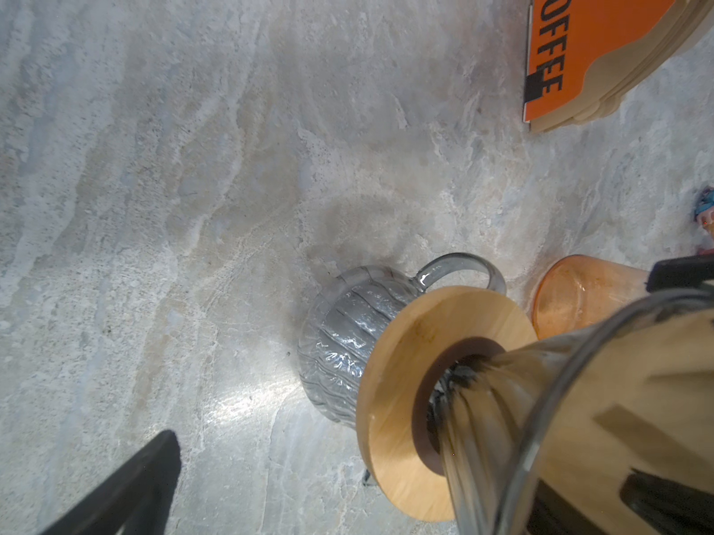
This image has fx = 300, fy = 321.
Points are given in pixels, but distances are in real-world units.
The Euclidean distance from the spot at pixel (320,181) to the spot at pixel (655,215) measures 44.1 centimeters.
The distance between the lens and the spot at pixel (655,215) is 41.4 centimeters.
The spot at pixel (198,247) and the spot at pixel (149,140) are 6.2 centimeters apart.
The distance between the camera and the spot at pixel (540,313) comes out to 31.5 centimeters.
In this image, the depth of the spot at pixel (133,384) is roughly 16.7 centimeters.
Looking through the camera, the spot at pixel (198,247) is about 17.9 centimeters away.
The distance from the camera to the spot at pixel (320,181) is 21.2 centimeters.
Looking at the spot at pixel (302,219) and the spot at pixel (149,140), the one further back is the spot at pixel (302,219).
